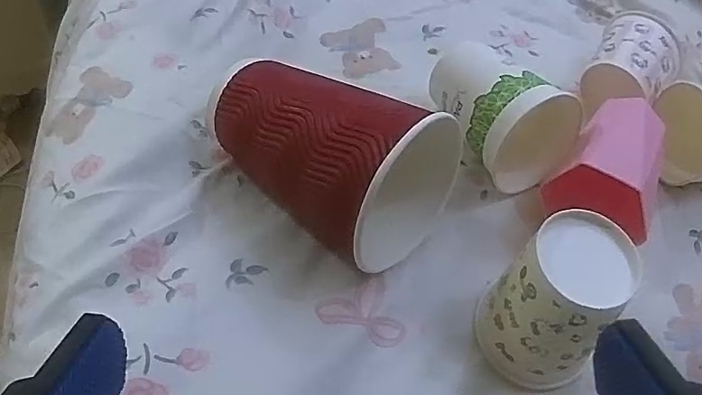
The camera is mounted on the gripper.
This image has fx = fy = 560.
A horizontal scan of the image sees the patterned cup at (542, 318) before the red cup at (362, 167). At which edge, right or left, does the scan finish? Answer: left
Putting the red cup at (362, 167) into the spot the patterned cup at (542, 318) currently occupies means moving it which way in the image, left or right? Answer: right
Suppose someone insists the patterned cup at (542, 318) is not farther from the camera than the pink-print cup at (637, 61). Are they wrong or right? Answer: right
